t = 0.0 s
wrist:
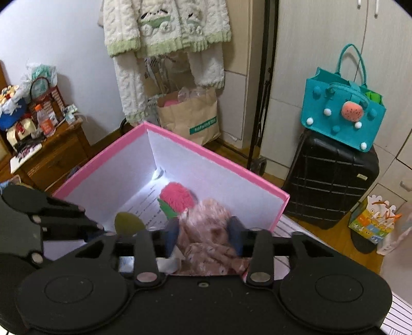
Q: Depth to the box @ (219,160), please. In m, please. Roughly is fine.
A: 0.20 m
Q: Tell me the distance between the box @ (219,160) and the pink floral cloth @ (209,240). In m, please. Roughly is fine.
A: 0.08 m
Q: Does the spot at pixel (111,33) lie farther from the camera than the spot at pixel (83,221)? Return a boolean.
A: true
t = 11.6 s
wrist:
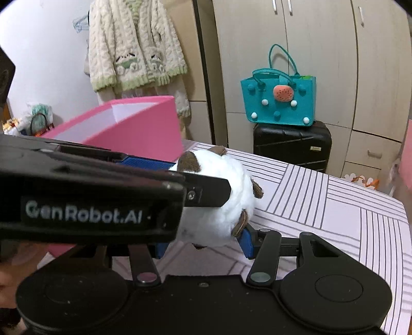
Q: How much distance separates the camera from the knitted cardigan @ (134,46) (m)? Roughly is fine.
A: 0.75 m
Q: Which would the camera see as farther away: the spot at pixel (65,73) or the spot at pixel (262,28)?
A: the spot at pixel (65,73)
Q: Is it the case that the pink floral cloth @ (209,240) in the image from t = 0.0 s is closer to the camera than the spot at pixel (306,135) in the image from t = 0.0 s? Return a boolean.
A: true
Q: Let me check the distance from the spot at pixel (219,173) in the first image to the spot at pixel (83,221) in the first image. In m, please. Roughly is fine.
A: 0.15 m
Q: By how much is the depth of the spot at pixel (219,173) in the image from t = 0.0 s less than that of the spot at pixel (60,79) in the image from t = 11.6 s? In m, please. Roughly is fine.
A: 0.75 m
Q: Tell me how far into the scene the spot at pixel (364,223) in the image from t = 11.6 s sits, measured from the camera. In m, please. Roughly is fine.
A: 0.17 m
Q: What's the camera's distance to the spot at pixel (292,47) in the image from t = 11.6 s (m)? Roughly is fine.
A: 0.65 m
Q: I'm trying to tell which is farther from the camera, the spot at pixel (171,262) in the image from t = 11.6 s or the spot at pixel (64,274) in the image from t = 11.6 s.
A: the spot at pixel (171,262) in the image from t = 11.6 s
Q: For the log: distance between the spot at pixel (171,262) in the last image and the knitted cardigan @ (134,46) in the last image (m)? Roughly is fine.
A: 1.00 m
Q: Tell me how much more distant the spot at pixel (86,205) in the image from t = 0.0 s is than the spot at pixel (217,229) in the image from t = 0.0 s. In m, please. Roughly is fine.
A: 0.03 m
